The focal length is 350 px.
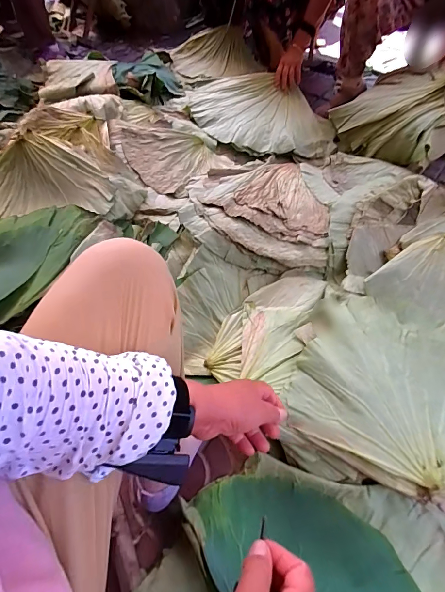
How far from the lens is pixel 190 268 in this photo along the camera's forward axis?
85.7 centimetres

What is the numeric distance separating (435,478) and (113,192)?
973 millimetres

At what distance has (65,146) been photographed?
3.281 ft

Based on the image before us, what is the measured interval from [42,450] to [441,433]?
26.33 inches

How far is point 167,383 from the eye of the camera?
0.372 meters

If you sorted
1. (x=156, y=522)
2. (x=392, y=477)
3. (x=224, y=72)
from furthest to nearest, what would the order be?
1. (x=224, y=72)
2. (x=156, y=522)
3. (x=392, y=477)

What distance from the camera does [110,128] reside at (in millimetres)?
1077

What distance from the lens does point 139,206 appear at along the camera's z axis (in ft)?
3.327

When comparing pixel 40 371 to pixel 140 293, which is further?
pixel 140 293

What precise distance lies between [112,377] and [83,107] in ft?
3.606

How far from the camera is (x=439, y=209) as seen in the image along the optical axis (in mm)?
885

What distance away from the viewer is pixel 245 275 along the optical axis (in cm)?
88.6

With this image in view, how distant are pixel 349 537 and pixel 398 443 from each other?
0.168 m

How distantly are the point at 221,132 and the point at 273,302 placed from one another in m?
0.718

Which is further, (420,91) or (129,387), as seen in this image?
(420,91)

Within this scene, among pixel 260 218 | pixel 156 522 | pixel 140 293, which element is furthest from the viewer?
pixel 260 218

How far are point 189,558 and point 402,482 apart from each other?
0.374 meters

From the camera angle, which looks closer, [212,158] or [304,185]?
[304,185]

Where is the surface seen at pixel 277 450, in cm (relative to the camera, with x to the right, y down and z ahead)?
(10.2, 28.3, 67.6)

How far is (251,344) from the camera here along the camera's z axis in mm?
750

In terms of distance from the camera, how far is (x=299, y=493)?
63.8cm

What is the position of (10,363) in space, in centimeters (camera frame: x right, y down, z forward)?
(-16.5, 5.1, 27.7)

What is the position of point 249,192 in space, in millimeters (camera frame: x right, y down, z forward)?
(73, -285, 934)
